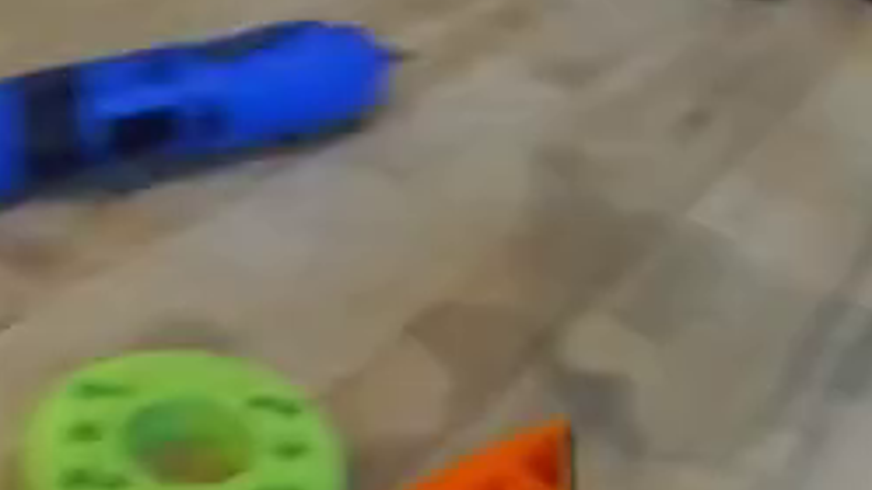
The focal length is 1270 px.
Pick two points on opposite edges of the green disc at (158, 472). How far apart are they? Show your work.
Real size ≈ 8.7 cm
Edge pixels: (22, 472), (344, 472)
Size in pixels = 344 − 22 = 322 px
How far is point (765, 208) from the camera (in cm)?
64.0
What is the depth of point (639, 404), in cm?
48.1
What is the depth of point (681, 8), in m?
0.83
